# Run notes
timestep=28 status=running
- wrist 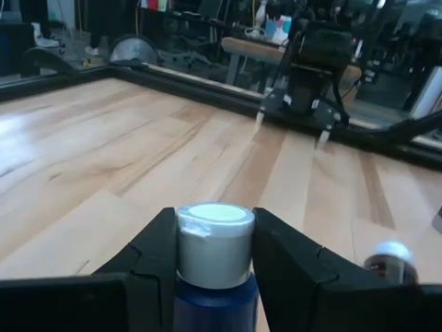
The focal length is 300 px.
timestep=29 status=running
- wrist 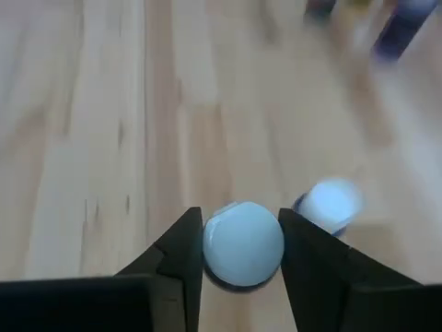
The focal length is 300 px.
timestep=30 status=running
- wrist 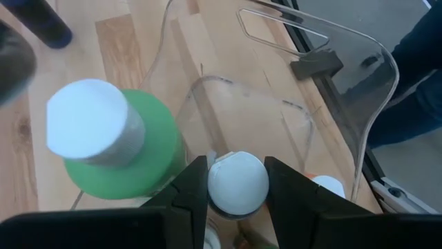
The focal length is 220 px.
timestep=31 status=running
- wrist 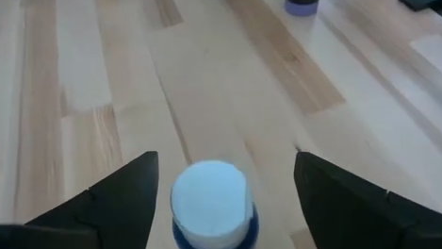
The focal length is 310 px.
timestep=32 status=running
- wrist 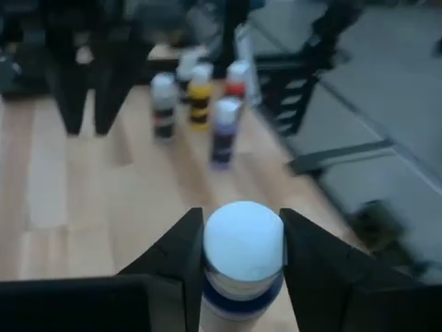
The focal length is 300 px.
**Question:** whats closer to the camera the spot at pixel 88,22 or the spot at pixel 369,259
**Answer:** the spot at pixel 369,259

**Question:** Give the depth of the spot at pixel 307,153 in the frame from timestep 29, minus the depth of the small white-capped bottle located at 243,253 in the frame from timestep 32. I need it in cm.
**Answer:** 20.0 centimeters

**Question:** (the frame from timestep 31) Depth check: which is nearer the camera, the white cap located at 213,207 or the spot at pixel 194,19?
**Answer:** the white cap located at 213,207

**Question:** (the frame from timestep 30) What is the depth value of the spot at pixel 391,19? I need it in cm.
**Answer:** 132.5 centimeters

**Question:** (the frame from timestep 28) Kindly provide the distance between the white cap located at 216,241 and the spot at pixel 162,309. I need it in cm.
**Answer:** 2.7 centimeters

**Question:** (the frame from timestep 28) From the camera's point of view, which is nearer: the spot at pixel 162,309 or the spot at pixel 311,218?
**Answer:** the spot at pixel 162,309

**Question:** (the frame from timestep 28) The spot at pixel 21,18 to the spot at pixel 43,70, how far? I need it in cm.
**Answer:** 375.9 centimeters

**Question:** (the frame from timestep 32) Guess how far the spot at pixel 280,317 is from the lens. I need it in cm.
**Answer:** 28.5 centimeters

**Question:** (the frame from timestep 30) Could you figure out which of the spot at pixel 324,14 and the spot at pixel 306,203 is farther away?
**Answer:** the spot at pixel 324,14

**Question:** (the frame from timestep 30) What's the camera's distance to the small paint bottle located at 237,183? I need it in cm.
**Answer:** 9.1 centimeters

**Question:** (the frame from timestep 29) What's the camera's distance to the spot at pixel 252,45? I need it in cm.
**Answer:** 35.8 centimeters

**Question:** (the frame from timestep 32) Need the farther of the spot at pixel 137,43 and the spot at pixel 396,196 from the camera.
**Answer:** the spot at pixel 396,196

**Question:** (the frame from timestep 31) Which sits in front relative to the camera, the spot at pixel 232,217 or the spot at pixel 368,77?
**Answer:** the spot at pixel 232,217

